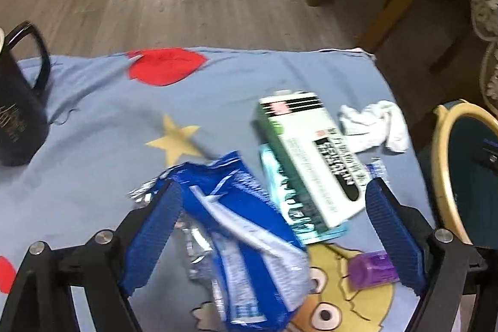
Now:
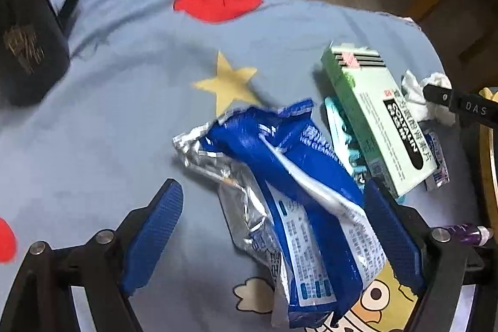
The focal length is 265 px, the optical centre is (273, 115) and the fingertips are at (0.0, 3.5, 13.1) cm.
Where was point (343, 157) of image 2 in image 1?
[277, 196]
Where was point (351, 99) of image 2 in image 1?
[280, 145]
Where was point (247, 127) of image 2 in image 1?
[185, 179]
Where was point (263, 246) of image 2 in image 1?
[204, 275]
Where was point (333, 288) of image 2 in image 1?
[263, 310]
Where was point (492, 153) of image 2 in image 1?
[446, 171]
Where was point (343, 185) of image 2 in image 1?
[272, 223]
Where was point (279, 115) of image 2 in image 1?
[209, 167]
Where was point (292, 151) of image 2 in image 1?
[227, 196]
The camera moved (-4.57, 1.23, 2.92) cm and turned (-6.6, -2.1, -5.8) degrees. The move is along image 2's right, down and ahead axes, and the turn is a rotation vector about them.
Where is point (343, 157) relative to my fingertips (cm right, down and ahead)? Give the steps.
In image 1: (277, 196)
Lens distortion: small
Without the rotation = (277, 196) rotated by (6.6, 2.1, 5.8) degrees = (280, 164)
Disparity in x = 280 - 343 = -63 px
Pixels from centre = 280 - 273 = 7 px
Depth = (focal length × move right - pixels from centre × move ahead) / disparity = (265 × (-4.57) - 7 × 2.92) / (-63) = (-1211.05 - 20.44) / (-63) = -1231.49 / (-63) = 19.5 cm
Right of the camera ≈ 5.3 cm
Down from the camera ≈ 3.2 cm
Offset = (right, down, depth) - fingertips = (5.3, 3.2, 19.5) - (0.0, 3.5, 13.1) = (5.3, -0.3, 6.4) cm
Between the fingers? no
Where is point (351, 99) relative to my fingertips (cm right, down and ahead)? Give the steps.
In image 1: (280, 145)
Lens distortion: small
Without the rotation = (280, 145) rotated by (6.6, 2.1, 5.8) degrees = (288, 115)
Disparity in x = 288 - 351 = -63 px
Pixels from centre = 288 - 273 = 15 px
Depth = (focal length × move right - pixels from centre × move ahead) / disparity = (265 × (-4.57) - 15 × 2.92) / (-63) = (-1211.05 - 43.8) / (-63) = -1254.85 / (-63) = 19.9 cm
Right of the camera ≈ 6.0 cm
Down from the camera ≈ -1.2 cm
Offset = (right, down, depth) - fingertips = (6.0, -1.2, 19.9) - (0.0, 3.5, 13.1) = (6.0, -4.7, 6.8) cm
Between the fingers? no
